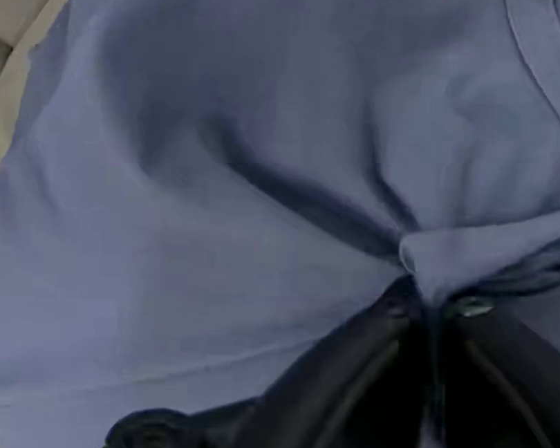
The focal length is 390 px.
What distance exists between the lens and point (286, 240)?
0.128m

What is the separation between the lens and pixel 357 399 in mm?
72

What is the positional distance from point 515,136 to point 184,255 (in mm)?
118

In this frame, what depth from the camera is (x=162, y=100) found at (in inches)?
5.86

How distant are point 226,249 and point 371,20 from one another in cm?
9.4

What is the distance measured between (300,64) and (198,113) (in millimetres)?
42

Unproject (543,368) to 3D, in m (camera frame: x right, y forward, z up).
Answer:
(0.047, 0.063, -0.032)

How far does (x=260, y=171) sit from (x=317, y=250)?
1.27 inches

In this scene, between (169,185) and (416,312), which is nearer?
(416,312)

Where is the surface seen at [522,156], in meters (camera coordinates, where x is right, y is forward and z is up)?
(0.074, 0.103, 0.019)

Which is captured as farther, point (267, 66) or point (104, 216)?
point (104, 216)

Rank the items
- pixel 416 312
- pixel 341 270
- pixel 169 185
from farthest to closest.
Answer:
pixel 169 185 → pixel 341 270 → pixel 416 312

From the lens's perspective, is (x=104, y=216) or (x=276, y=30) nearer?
(x=276, y=30)

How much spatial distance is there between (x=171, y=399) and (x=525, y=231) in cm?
14.2

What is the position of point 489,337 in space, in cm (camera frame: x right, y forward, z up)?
(4.2, 7.6, -2.7)

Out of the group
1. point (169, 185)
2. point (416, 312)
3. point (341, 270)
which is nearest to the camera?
point (416, 312)

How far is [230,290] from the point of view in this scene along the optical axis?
5.28 inches

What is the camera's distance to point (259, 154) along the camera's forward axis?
0.437 feet

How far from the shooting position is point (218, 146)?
140 mm

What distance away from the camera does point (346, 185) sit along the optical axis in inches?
4.77

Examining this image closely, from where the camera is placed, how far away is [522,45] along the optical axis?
10.2cm

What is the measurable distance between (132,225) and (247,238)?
0.163ft

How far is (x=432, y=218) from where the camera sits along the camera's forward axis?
0.112 m
